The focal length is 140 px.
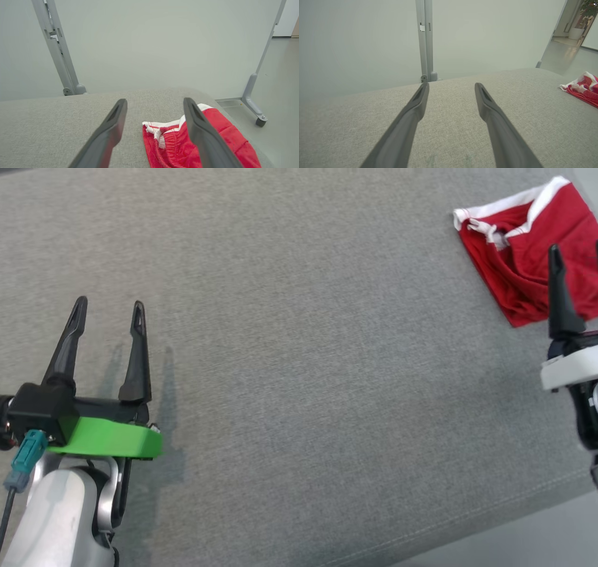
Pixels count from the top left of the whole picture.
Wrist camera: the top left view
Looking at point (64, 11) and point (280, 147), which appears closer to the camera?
point (64, 11)

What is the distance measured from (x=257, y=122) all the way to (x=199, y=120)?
869 mm

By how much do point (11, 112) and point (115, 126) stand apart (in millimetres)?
388

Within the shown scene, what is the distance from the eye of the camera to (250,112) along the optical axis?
88.0 cm

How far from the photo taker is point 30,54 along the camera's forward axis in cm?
59.1

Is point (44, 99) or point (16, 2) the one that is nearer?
point (44, 99)

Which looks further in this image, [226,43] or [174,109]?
[226,43]

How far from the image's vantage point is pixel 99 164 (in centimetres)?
6.2

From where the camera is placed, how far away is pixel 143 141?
244 millimetres

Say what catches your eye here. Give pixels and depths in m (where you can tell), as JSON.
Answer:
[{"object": "grey floor", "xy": [297, 102]}, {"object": "grey metal post", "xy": [51, 39], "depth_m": 0.583}, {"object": "garment", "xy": [178, 161], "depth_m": 0.184}]

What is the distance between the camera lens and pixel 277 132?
69.1 centimetres

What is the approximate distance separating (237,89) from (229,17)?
1.346 feet

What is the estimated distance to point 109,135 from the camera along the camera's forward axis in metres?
0.077

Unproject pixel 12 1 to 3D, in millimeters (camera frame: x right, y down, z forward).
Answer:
(-493, -297, 500)

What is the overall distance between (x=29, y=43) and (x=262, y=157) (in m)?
0.808

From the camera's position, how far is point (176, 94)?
392 millimetres

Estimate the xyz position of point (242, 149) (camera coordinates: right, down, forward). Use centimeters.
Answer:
(13.4, 9.4, 19.6)

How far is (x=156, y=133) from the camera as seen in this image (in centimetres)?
22.4
